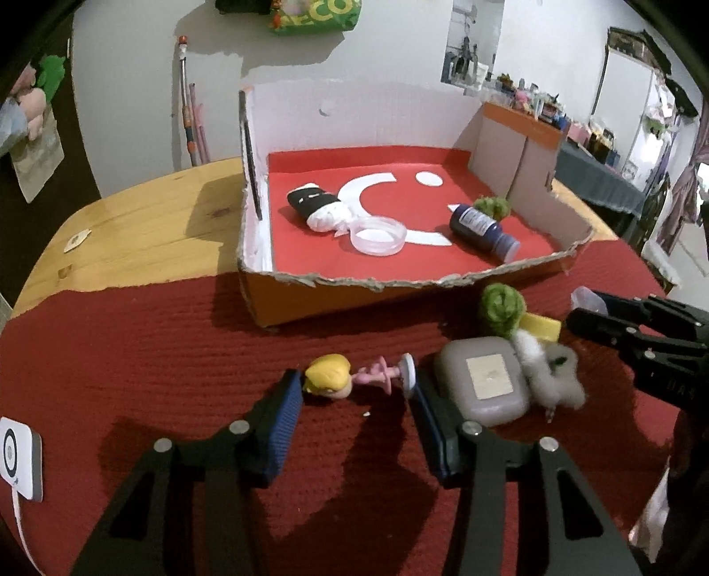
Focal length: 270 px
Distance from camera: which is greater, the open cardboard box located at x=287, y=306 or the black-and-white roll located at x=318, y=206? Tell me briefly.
The black-and-white roll is further.
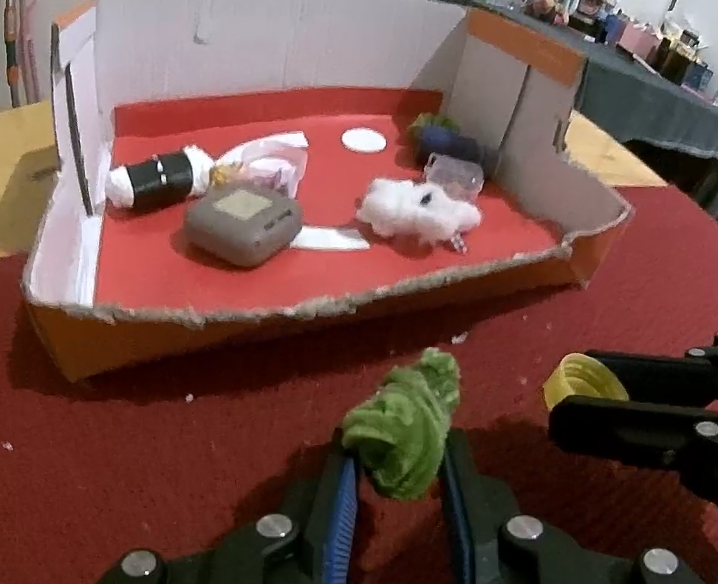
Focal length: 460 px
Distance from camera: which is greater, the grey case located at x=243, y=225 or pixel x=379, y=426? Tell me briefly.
The grey case located at x=243, y=225 is further.
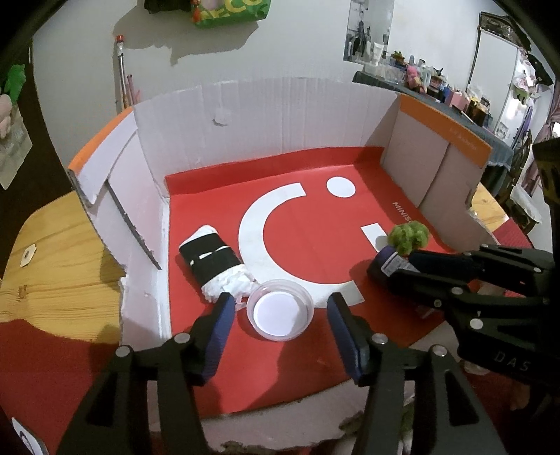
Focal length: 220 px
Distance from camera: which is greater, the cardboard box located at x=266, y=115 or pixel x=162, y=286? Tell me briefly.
The cardboard box located at x=266, y=115 is further.
